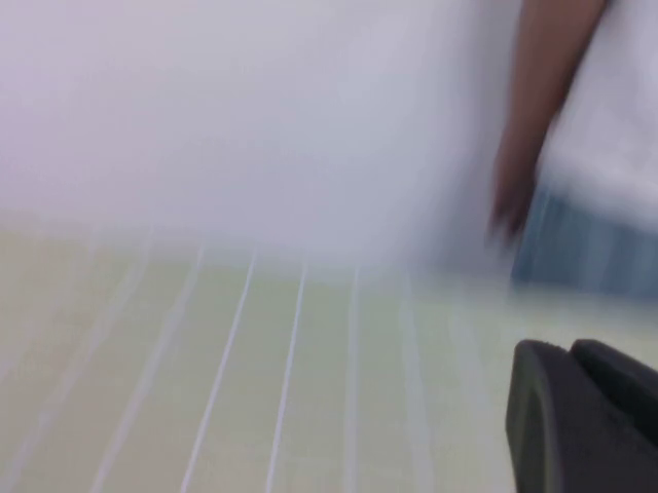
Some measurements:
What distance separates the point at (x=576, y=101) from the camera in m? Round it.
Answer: About 0.68 metres
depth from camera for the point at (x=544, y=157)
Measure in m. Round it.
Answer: About 0.73 metres
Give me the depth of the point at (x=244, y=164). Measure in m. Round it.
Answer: About 0.82 metres
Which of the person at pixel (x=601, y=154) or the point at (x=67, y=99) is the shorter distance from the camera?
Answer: The person at pixel (x=601, y=154)
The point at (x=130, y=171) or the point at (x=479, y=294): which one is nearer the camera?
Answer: The point at (x=479, y=294)
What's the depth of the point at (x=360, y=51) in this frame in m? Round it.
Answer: About 0.76 metres
